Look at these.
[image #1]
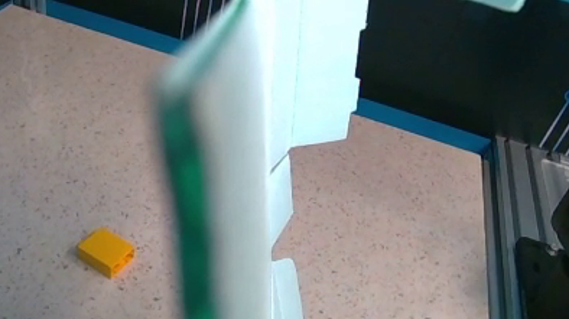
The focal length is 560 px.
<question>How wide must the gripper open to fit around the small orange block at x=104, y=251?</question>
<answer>~45 mm.</answer>
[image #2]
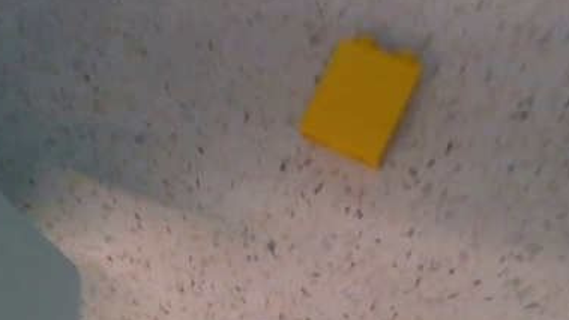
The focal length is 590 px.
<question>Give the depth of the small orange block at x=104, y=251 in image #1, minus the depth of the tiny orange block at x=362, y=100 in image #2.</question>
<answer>277 mm.</answer>
